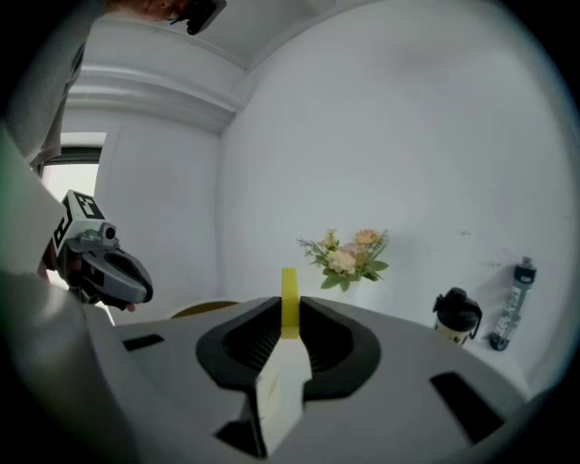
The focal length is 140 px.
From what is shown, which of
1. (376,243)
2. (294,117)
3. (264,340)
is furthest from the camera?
(294,117)

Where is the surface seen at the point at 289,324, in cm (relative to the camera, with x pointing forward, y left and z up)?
(10.0, 0.0, -7.8)

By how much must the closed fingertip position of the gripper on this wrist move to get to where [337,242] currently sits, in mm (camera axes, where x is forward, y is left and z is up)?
(242, -133, 22)

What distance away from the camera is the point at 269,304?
3.67 inches

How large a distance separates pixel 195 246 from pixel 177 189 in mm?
536

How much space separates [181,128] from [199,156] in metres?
0.341

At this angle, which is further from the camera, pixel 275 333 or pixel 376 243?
pixel 376 243

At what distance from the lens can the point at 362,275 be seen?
26.7cm

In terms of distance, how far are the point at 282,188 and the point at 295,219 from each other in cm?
16.6

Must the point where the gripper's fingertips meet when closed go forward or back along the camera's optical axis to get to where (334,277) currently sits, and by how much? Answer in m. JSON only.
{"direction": "forward", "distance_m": 0.178}

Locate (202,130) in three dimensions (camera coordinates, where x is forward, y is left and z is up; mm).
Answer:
(1040, 866, 1002)

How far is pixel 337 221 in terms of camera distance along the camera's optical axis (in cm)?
45.6

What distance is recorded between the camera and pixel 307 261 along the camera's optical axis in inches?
21.47

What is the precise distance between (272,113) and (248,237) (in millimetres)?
758

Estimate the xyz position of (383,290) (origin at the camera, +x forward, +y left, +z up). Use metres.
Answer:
(0.357, -0.293, -0.186)

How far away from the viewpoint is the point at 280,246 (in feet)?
2.119

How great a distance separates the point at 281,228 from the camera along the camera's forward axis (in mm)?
635

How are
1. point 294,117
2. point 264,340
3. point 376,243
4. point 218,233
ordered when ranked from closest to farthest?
point 264,340 < point 376,243 < point 294,117 < point 218,233

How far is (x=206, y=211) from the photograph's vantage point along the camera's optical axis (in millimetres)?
1170

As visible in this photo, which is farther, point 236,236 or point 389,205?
point 236,236

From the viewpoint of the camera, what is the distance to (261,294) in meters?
0.774

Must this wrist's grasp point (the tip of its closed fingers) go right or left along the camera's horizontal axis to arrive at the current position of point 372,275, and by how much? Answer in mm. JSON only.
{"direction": "right", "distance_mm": 185}

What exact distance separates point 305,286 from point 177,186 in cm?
128.7

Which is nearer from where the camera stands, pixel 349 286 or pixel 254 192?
pixel 349 286

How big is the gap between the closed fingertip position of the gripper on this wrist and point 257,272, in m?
0.725

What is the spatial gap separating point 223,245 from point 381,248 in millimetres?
1144

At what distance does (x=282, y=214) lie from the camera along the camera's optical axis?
62.5 centimetres
